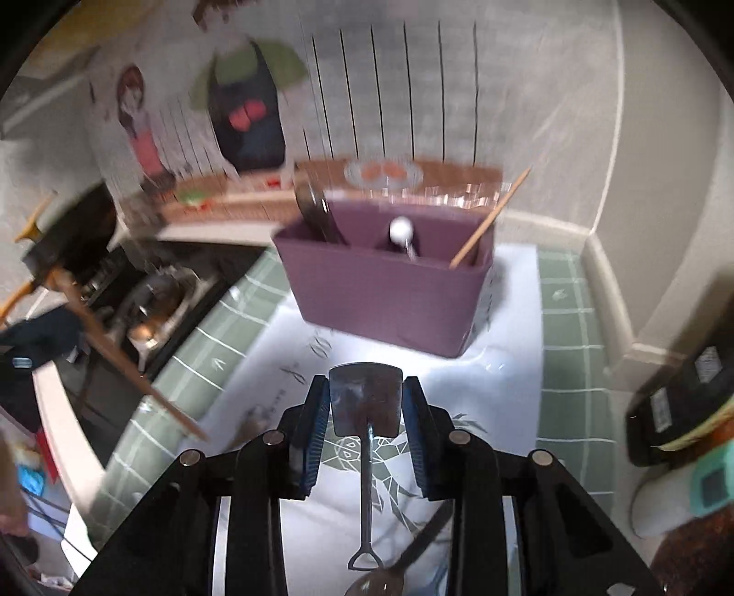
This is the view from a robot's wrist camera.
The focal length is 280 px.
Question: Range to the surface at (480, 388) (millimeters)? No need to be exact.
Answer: 235 mm

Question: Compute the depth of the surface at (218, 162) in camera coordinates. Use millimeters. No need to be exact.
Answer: 445 mm

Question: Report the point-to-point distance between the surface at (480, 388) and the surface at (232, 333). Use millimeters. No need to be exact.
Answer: 276 mm

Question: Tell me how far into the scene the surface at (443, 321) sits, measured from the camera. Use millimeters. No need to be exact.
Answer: 227 mm

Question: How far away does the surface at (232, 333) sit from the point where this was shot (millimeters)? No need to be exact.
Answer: 309 mm

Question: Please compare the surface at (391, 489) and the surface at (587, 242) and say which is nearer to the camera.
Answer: The surface at (391, 489)

